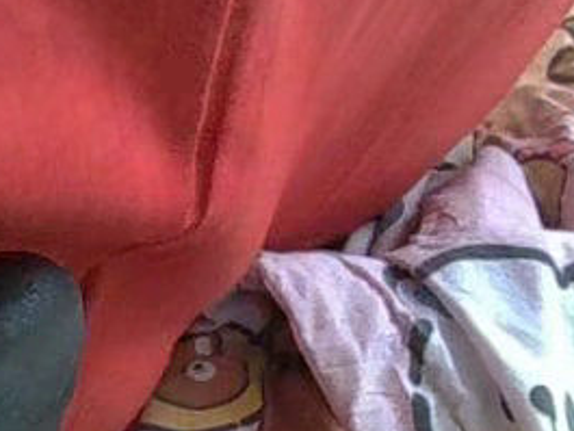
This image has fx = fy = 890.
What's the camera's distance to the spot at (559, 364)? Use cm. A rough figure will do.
Approximately 42 cm
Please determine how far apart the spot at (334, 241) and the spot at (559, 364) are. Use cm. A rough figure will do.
Approximately 14 cm
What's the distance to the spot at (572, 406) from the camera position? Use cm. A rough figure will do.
Approximately 41 cm
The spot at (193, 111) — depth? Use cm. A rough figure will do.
Approximately 11 cm
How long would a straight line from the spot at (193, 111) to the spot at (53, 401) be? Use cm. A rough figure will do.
Approximately 4 cm
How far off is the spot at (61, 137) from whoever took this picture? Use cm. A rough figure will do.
Approximately 9 cm
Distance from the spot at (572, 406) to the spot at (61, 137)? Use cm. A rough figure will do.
Approximately 37 cm
